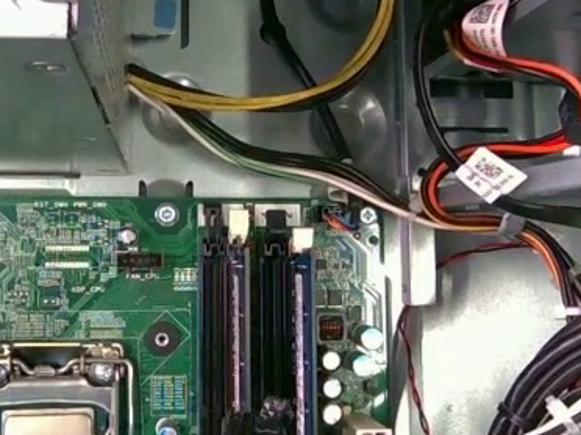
**How wide should I open the fingers to get around the white sticker located at (483, 25)? Answer in cm.**
Around 1.2 centimetres

**From the camera, how far is the white sticker located at (483, 25)? Answer in cm.**
Around 17.5 centimetres

